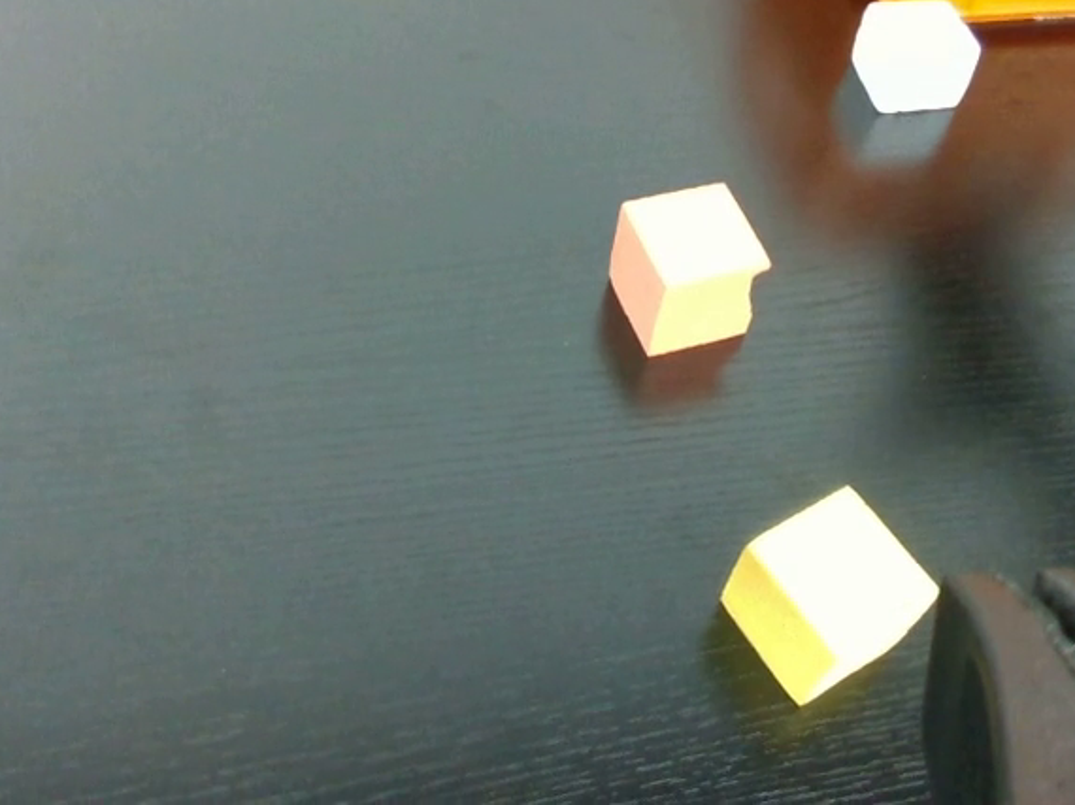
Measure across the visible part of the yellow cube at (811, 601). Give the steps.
Actual span ≈ 5.0 cm
Edge pixels: (751, 646), (897, 539)
Span in the image = √((897 - 751)² + (646 - 539)²) = 181 px
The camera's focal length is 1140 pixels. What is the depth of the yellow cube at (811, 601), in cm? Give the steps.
Depth = focal length · actual span / span in the image = 1140 · 5.0 / 181 = 31.5 cm
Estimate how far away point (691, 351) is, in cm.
38.3
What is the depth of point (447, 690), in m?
0.31
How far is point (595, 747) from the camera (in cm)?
30.1
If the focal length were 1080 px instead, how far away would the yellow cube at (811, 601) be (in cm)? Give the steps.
Depth = focal length · actual span / span in the image = 1080 · 5.0 / 181 = 29.8 cm
